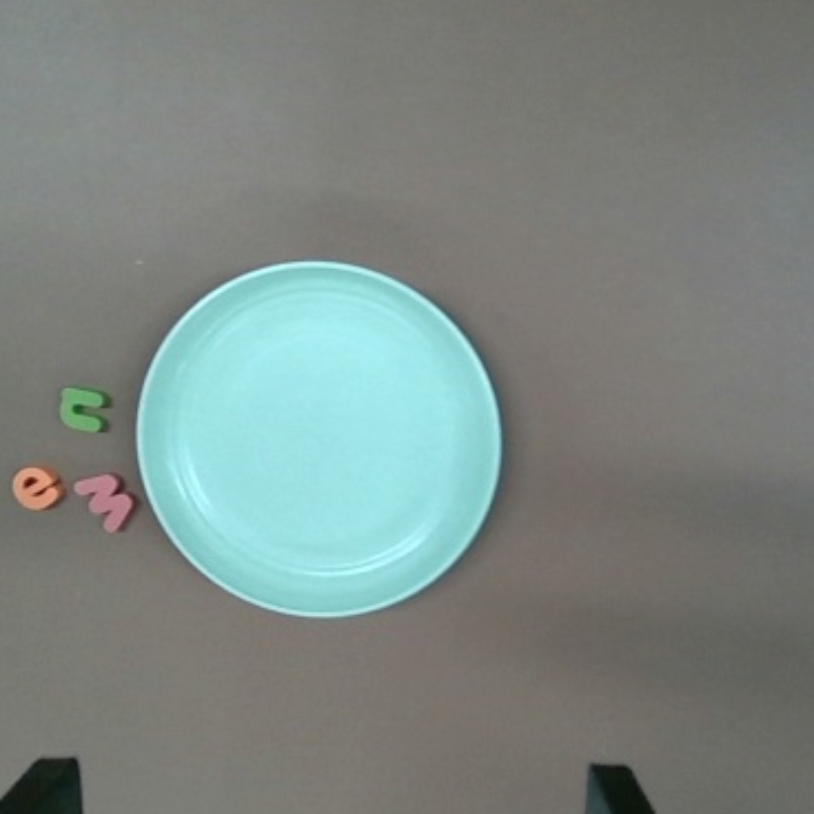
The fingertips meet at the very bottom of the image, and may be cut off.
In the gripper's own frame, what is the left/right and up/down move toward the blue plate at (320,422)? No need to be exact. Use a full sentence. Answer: The alignment correction needed for the blue plate at (320,422) in the tool frame is 1 inch to the left and 2 inches up.
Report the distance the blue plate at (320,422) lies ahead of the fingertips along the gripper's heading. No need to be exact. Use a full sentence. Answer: Depth-wise, along the approach, the blue plate at (320,422) lies in front of the fingers by 13 inches.
